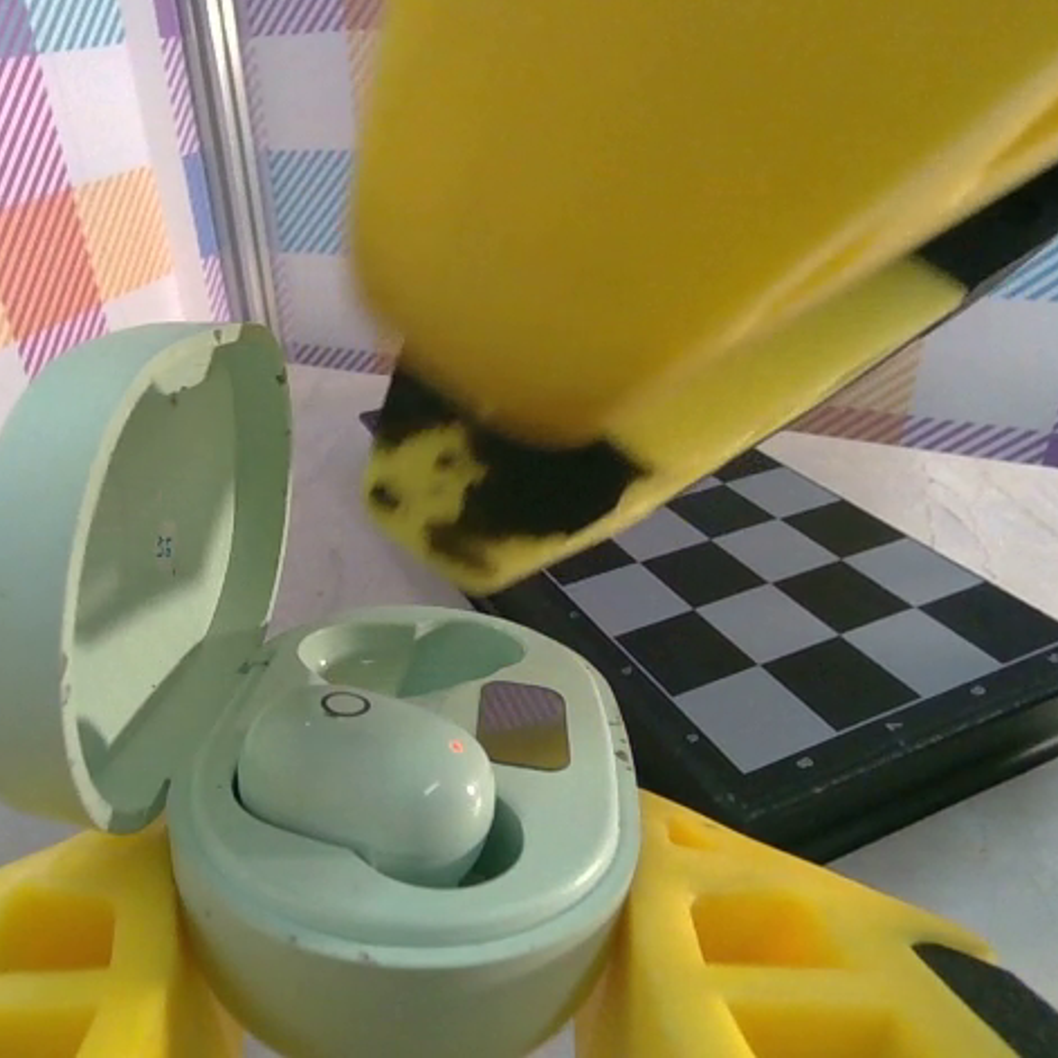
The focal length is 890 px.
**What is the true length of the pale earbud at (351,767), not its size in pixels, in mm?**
approximately 21 millimetres

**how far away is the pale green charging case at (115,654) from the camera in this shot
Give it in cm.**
approximately 8.0 centimetres

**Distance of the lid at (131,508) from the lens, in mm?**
approximately 81 millimetres

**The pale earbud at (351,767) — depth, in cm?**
approximately 6.7 centimetres

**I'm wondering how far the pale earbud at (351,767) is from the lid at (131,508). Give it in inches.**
approximately 1.3 inches

